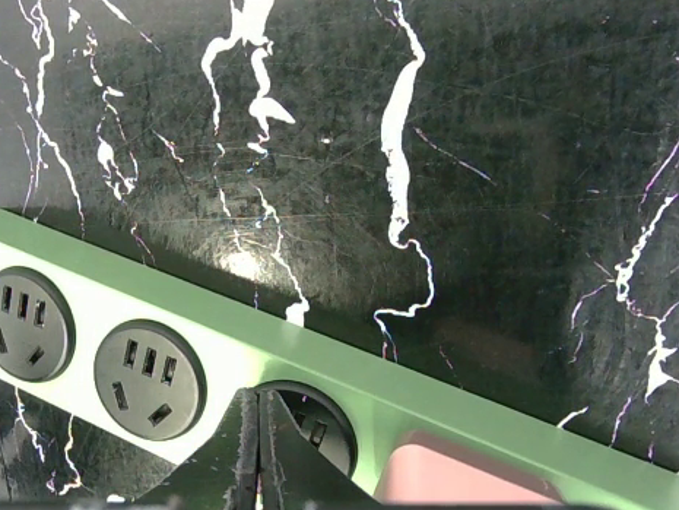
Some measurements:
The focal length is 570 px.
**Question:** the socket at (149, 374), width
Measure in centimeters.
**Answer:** Around 3.6 cm, I'd say.

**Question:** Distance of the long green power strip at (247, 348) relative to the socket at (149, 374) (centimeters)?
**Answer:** Estimated: 3.1 cm.

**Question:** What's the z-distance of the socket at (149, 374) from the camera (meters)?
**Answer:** 0.164 m.

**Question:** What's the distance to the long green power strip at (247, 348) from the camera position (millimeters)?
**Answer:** 153 mm.

